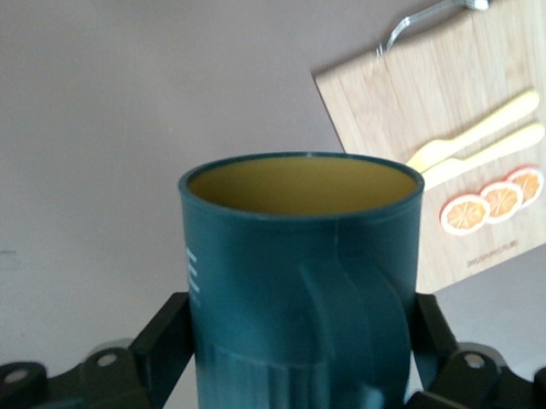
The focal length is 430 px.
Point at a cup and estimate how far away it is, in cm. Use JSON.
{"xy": [302, 239], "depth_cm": 10.0}
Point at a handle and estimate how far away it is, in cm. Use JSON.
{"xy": [479, 3], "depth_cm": 39.2}
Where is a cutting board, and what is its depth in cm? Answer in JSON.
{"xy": [418, 92], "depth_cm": 41.8}
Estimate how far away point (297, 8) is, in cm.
37.3
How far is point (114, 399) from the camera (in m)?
0.088
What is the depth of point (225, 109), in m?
0.404
